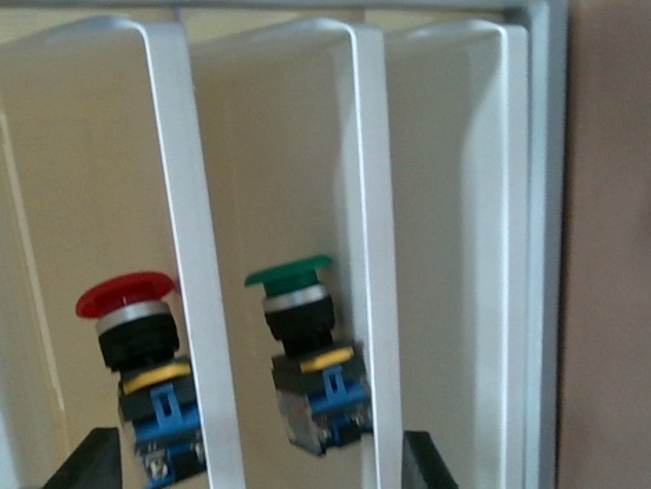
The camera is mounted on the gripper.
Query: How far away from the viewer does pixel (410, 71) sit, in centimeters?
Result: about 22.5 centimeters
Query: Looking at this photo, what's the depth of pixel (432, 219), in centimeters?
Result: about 24.4 centimeters
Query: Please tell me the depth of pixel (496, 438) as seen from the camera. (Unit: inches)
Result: about 9.8 inches
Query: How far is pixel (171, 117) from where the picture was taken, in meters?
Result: about 0.150 meters
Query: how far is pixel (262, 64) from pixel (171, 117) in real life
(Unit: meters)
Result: about 0.076 meters
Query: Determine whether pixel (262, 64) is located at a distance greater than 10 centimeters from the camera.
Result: yes
